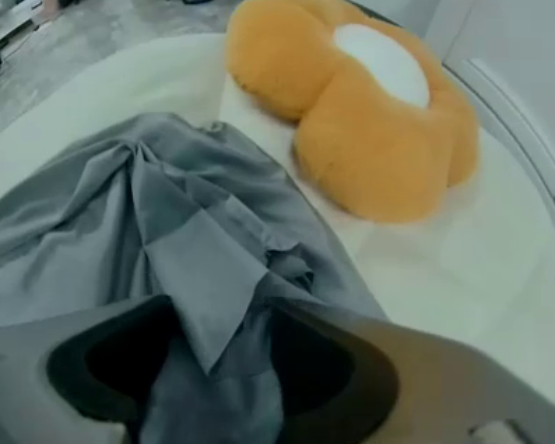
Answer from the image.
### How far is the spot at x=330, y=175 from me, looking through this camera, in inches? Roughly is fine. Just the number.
6

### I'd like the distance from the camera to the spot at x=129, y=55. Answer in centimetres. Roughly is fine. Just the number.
16

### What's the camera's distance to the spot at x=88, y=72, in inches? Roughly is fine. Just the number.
6

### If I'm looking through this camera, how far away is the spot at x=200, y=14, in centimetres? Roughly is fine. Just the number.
68

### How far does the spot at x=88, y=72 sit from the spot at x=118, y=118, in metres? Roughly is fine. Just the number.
0.11

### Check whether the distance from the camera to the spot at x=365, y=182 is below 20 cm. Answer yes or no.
Yes.

